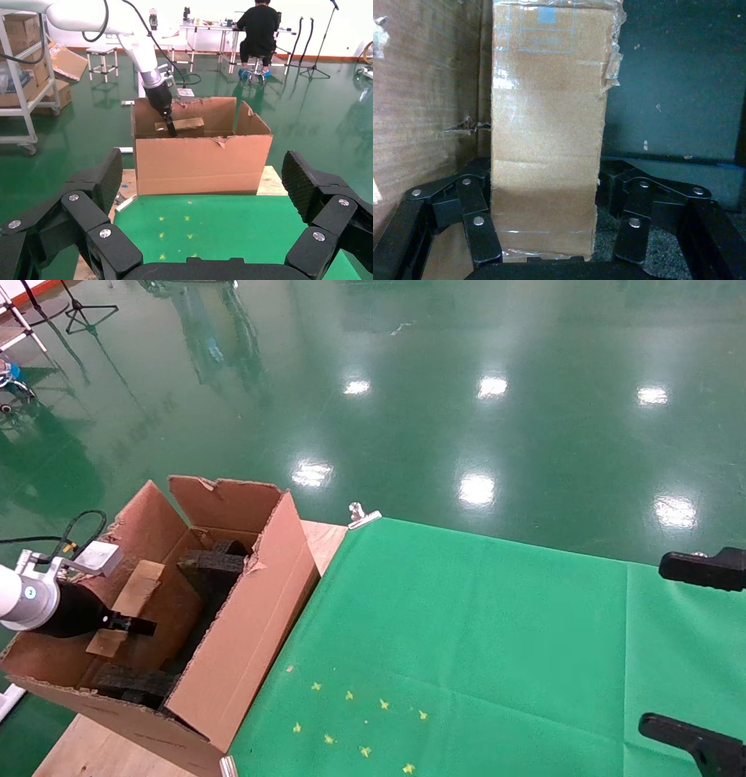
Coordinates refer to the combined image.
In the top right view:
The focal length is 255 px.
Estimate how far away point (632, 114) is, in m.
0.274
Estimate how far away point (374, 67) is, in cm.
9.9
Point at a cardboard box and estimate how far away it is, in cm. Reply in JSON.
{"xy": [545, 117], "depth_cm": 12.3}
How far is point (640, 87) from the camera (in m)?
0.269
